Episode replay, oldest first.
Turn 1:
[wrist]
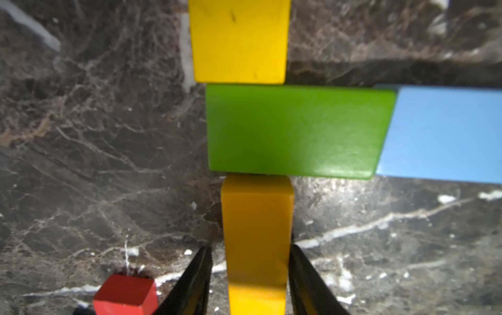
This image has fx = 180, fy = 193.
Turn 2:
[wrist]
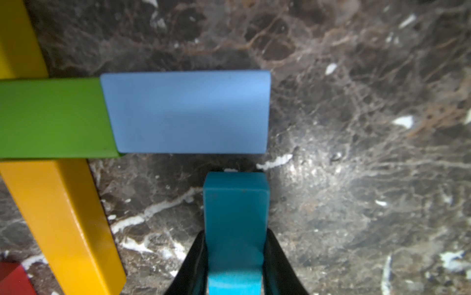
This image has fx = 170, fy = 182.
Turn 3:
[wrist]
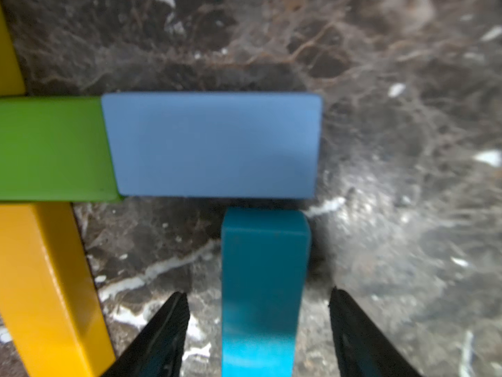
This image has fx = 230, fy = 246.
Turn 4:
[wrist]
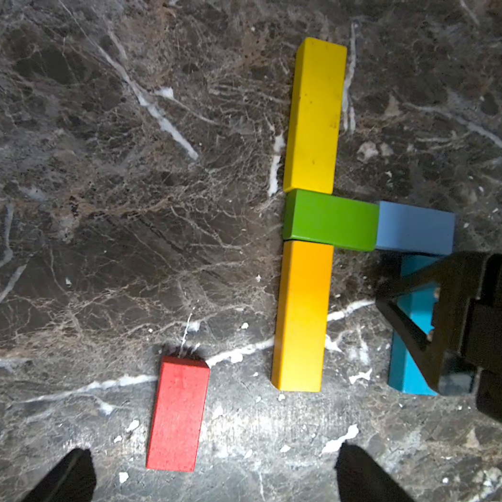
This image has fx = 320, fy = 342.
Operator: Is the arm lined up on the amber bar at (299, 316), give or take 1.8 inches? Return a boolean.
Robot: false
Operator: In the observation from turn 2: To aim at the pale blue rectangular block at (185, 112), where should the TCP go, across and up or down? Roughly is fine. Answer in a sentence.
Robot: That's 1 inch to the left and 3 inches up.
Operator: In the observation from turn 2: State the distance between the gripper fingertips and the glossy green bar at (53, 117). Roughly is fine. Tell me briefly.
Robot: Close to 4 inches.
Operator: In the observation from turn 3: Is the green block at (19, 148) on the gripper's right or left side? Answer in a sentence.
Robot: I'm going with left.
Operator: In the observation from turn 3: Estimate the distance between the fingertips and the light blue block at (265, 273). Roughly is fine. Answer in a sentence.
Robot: I estimate 1 inch.
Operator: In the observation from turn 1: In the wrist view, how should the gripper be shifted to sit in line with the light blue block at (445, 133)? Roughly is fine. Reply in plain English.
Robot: 3 inches to the right and 3 inches up to line up with the light blue block at (445, 133).
